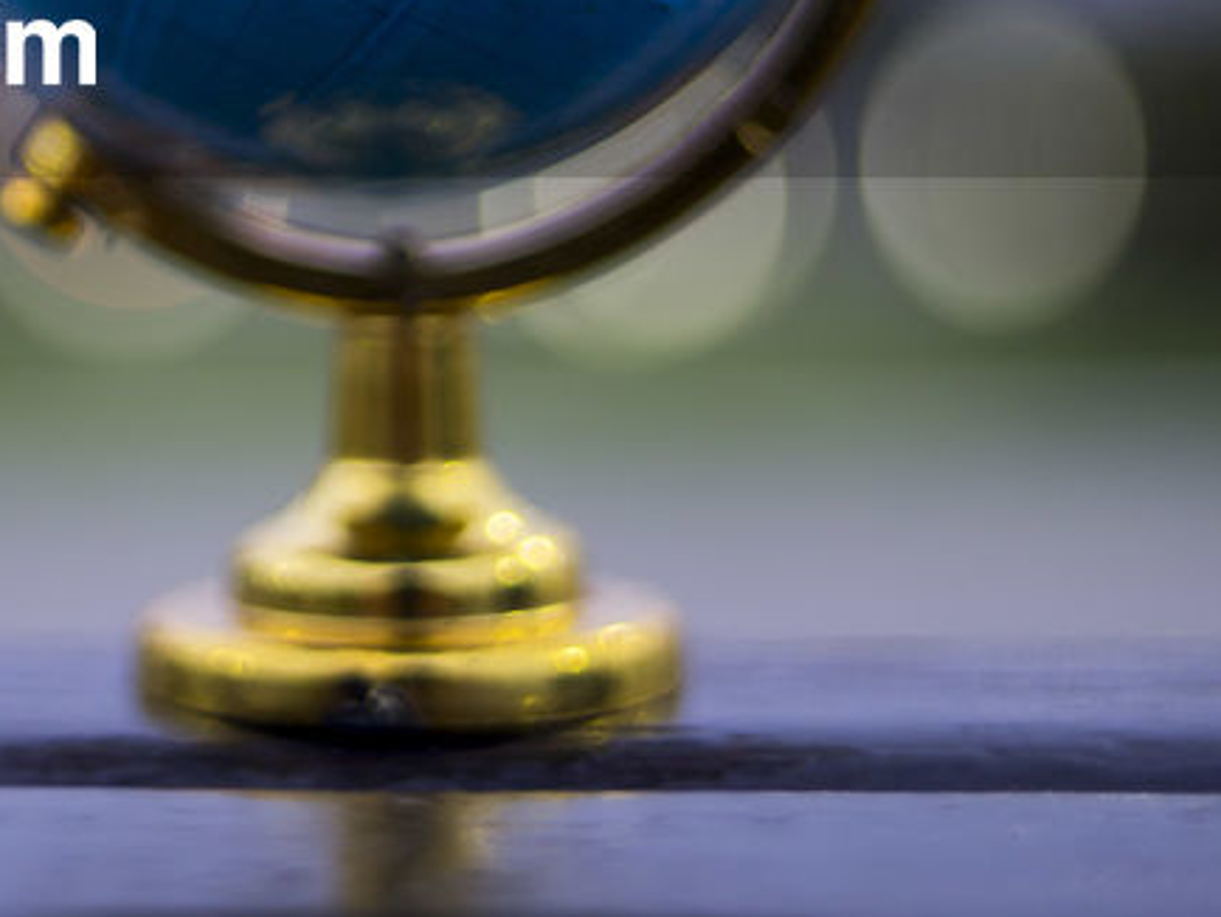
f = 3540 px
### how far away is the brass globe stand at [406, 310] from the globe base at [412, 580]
approx. 0.024 metres

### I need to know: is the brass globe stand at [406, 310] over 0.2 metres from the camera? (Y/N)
Y

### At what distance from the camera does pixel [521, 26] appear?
approx. 0.295 metres

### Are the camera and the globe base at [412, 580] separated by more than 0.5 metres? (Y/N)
N

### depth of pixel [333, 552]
approx. 0.320 metres

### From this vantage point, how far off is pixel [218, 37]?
approx. 0.298 metres

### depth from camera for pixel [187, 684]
approx. 0.313 metres

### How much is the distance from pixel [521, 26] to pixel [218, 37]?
approx. 0.025 metres

